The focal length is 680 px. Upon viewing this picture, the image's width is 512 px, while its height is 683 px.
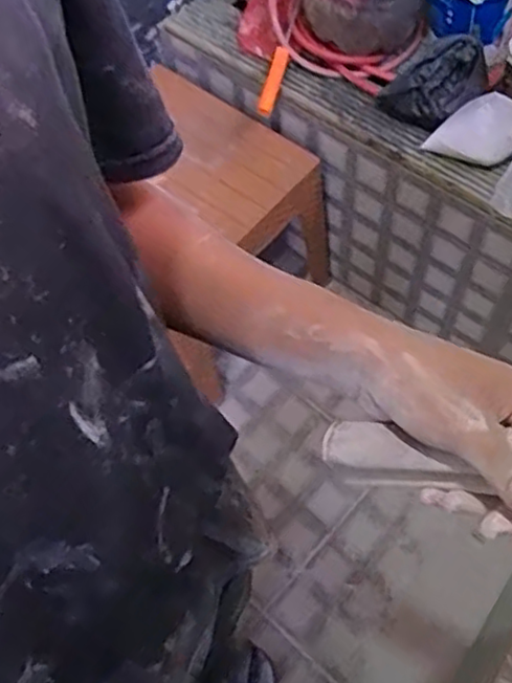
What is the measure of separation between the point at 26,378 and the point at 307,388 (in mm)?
1324

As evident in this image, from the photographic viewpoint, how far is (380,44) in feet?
4.05

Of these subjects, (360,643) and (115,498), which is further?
(360,643)

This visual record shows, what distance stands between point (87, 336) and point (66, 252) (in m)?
0.04

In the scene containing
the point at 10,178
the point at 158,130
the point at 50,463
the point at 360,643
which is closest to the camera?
the point at 10,178

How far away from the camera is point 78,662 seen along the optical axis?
0.37 m

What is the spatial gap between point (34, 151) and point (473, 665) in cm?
128.9

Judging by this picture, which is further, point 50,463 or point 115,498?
point 115,498

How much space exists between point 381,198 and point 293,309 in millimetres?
1014

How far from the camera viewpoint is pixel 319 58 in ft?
4.24

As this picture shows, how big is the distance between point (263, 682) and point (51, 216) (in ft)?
4.13

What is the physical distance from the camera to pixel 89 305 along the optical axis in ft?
0.95

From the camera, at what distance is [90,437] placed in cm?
30.4

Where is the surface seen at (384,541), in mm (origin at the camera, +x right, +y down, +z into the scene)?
(276, 420, 1413)

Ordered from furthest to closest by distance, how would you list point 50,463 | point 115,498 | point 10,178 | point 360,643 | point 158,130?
point 360,643 > point 158,130 > point 115,498 > point 50,463 > point 10,178

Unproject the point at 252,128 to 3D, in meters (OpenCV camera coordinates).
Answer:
(-0.001, -0.428, 1.358)

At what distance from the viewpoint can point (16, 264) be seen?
0.812ft

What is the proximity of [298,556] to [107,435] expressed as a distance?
1.19 m

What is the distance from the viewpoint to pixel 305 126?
133.3 centimetres

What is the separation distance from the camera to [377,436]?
36.6 centimetres

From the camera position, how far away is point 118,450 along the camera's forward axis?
0.33 metres

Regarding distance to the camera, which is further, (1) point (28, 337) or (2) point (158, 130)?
(2) point (158, 130)

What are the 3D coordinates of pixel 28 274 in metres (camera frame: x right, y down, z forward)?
(-0.078, -0.024, 0.253)
